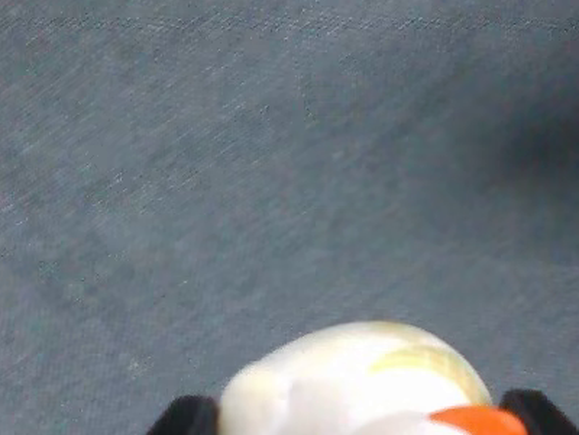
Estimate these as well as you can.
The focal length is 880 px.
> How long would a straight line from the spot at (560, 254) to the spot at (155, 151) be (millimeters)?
143mm
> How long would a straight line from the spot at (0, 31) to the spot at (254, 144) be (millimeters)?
85mm
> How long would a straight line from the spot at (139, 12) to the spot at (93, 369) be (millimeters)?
122mm
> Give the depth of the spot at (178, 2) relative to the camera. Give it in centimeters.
27.7cm
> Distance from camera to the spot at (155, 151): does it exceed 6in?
yes
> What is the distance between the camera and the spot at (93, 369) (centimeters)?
30.8cm
